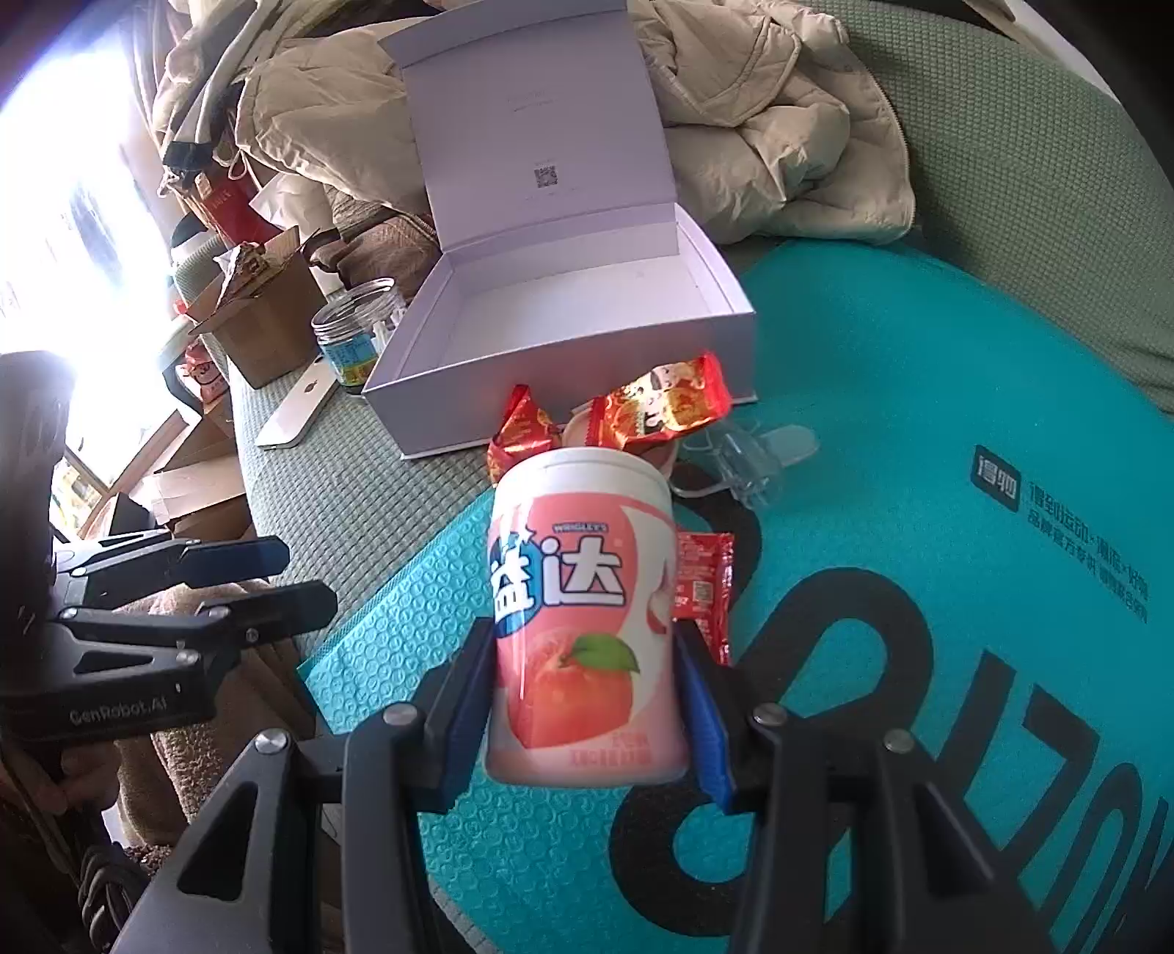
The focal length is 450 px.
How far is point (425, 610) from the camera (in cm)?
20.7
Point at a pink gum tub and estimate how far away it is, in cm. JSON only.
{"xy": [584, 617], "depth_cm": 9.5}
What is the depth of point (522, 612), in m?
0.099
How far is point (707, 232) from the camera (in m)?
0.356
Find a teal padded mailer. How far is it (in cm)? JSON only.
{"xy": [918, 412], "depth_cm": 21.7}
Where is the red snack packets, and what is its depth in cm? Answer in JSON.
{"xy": [646, 415], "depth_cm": 19.7}
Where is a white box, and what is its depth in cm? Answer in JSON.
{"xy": [580, 309], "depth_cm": 33.8}
